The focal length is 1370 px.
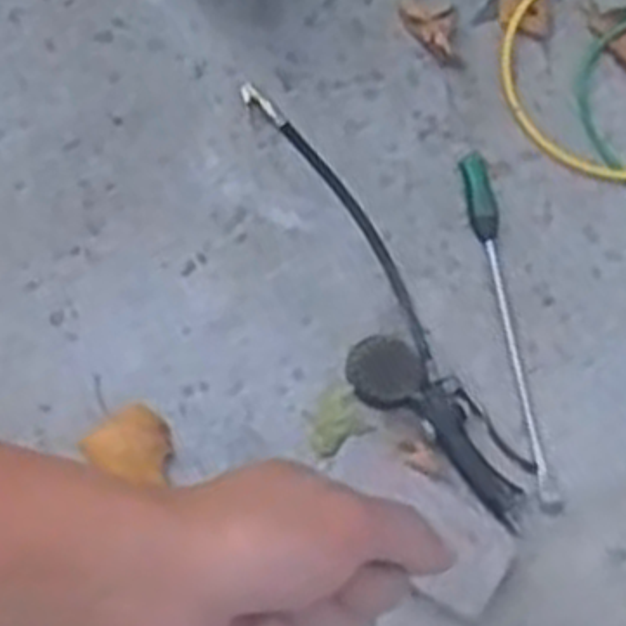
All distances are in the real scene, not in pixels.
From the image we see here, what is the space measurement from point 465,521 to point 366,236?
0.300 m

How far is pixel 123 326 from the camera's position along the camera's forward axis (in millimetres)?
1383

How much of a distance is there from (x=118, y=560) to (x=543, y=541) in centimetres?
103.4

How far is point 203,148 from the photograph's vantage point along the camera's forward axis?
141.4cm

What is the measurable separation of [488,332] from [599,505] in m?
0.201

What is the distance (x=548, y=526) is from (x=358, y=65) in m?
0.508

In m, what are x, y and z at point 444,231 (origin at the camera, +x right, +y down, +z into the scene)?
(0.135, -0.085, 1.428)

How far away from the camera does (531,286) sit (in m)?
1.436

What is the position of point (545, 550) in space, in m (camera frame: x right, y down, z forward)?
(0.226, 0.232, 1.397)

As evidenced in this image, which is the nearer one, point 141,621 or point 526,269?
point 141,621

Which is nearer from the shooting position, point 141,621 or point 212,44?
point 141,621

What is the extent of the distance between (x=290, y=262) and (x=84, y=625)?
1018 millimetres

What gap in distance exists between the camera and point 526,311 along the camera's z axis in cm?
143.3

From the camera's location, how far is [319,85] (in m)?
1.443

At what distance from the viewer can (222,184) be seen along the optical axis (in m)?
1.415

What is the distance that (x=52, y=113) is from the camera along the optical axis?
1.397m

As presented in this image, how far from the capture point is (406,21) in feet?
4.728

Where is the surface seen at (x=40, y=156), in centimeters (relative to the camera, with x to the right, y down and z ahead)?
(-28.1, -16.1, 139.3)

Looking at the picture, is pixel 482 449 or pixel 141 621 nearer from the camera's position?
pixel 141 621

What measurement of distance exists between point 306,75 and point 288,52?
0.035 meters

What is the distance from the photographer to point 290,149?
1.433 m
